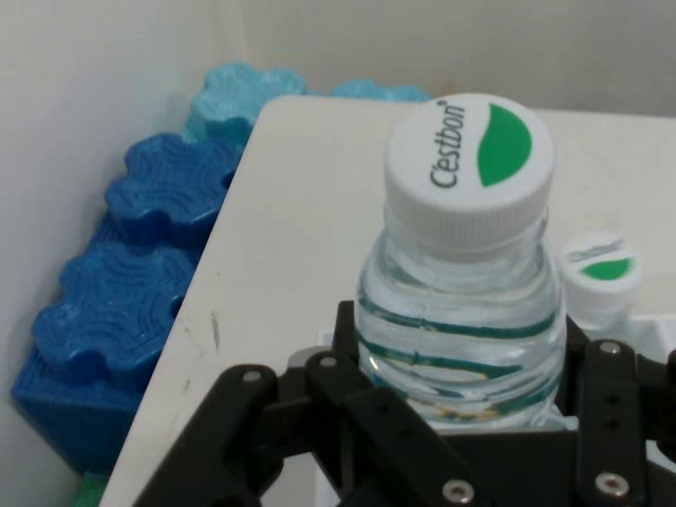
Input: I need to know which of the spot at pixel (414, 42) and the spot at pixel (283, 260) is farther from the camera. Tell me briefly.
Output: The spot at pixel (414, 42).
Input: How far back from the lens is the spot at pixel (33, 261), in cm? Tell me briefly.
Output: Estimated at 54.6 centimetres.
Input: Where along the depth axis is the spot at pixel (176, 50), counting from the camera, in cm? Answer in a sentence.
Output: It's roughly 73.5 centimetres from the lens.
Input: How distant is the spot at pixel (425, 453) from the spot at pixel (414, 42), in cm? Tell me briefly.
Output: About 76.7 centimetres.
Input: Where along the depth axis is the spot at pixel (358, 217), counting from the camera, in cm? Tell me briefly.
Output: Maybe 53.4 centimetres.
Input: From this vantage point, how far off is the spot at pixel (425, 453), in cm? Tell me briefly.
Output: Estimated at 10.3 centimetres.
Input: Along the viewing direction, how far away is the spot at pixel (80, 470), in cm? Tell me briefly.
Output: 64.6 centimetres.
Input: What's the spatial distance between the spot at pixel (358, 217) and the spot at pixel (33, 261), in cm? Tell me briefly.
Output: Close to 27.8 centimetres.
